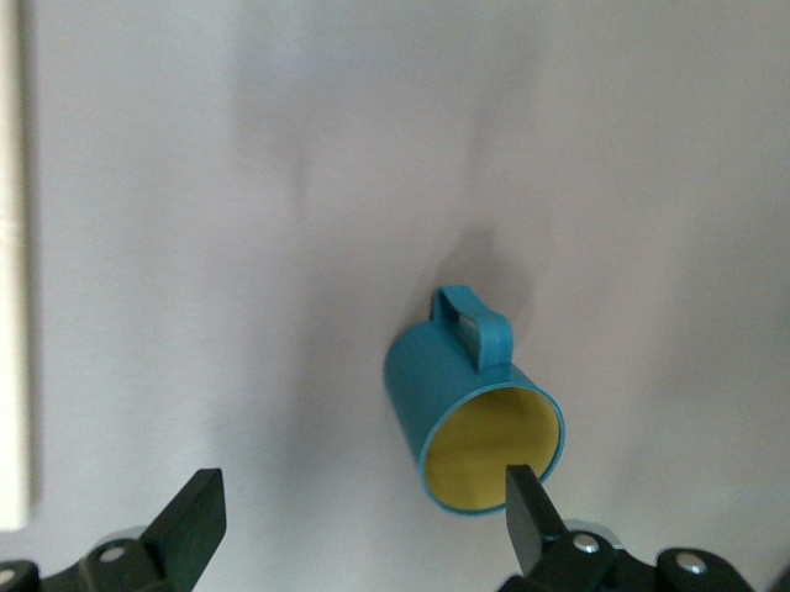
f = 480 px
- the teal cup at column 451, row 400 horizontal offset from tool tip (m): right: 0.036
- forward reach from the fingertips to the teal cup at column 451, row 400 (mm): 57
